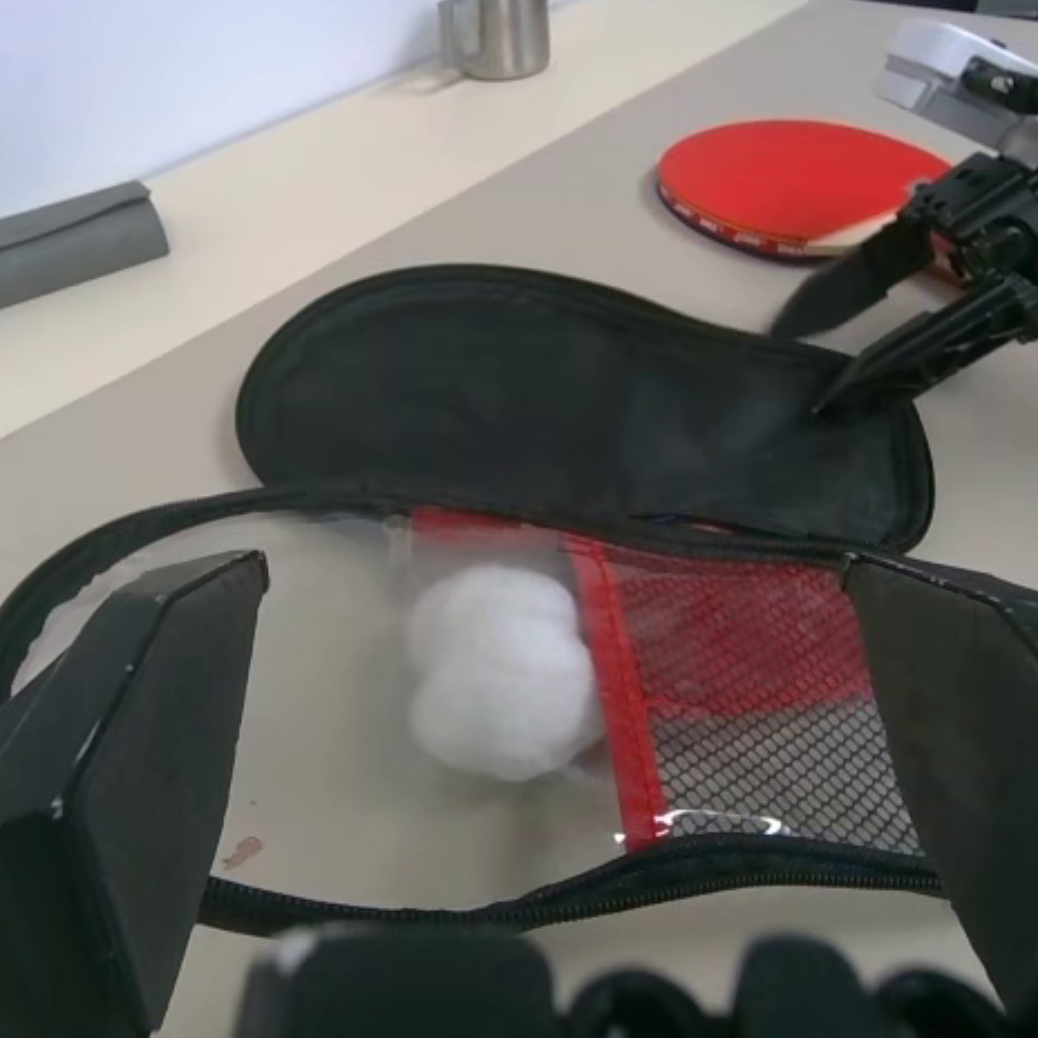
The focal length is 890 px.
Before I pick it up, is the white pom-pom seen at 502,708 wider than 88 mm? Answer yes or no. No.
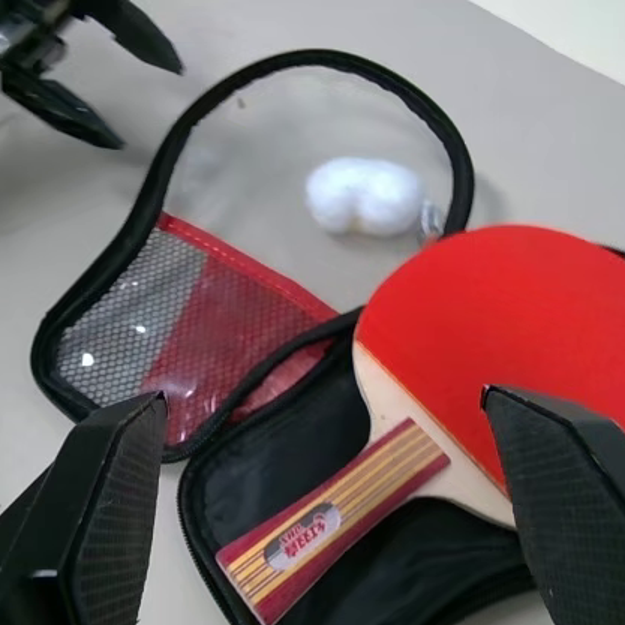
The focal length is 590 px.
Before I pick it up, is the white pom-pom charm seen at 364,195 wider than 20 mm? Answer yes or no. Yes.
